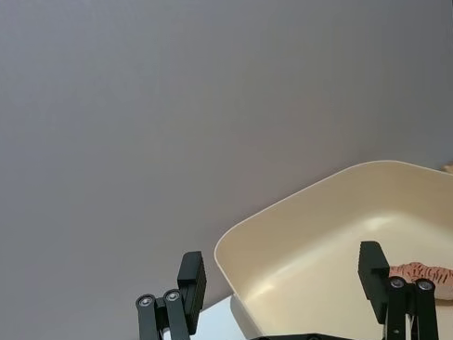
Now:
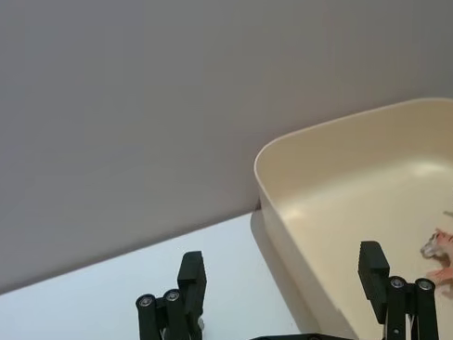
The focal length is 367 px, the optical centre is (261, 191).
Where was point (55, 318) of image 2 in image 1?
out of view
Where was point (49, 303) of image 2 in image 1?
out of view
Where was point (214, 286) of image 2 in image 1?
out of view
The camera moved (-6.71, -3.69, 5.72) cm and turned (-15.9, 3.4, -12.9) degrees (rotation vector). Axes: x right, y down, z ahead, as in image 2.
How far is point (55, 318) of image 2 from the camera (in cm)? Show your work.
Same point in image 1: out of view, so can't triangulate
Depth by eye ~ 31.8 cm
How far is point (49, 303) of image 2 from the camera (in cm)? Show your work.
Same point in image 1: out of view, so can't triangulate
Depth by eye ~ 32.9 cm
